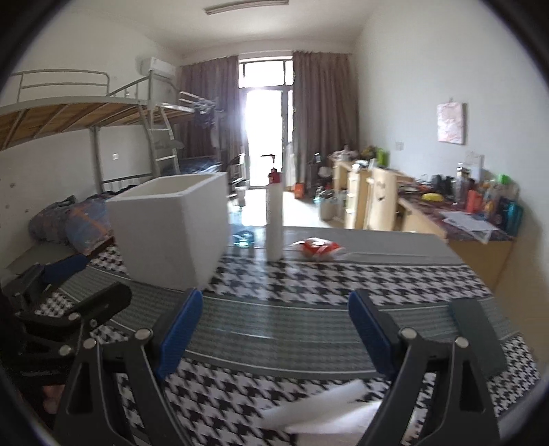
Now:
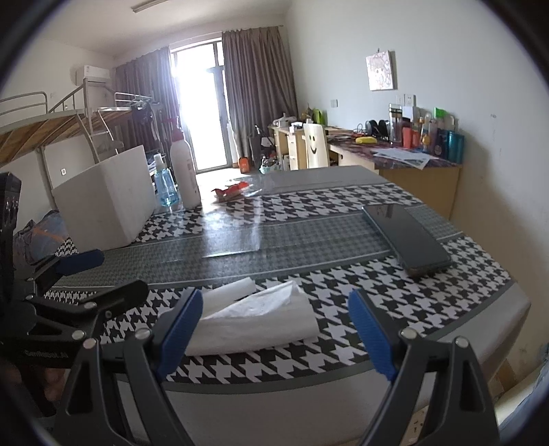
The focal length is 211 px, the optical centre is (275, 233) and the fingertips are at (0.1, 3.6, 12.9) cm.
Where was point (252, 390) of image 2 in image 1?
out of view
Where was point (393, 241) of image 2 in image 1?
[471, 344]
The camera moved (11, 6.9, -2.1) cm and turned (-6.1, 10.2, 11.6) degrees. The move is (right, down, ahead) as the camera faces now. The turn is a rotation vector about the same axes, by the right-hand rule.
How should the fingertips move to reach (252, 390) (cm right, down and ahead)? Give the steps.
Match in image 1: out of view, so can't triangulate
Depth by eye ≈ 12.3 cm
Right of the camera ≈ -1.7 cm
Down from the camera ≈ 11.5 cm
Offset = (right, down, depth) − fingertips = (-1.7, 11.5, 12.3) − (0.1, 3.6, 12.9) = (-1.8, 7.9, -0.6) cm
Between the fingers? no
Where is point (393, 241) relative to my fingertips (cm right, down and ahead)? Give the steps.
Match in image 1: (471, 344)
Lens distortion: too large to triangulate
Depth by eye ≈ 23.5 cm
Right of the camera ≈ 14.9 cm
Down from the camera ≈ 0.9 cm
Offset = (right, down, depth) − fingertips = (14.9, 0.9, 23.5) − (0.1, 3.6, 12.9) = (14.8, -2.7, 10.6) cm
Between the fingers? no
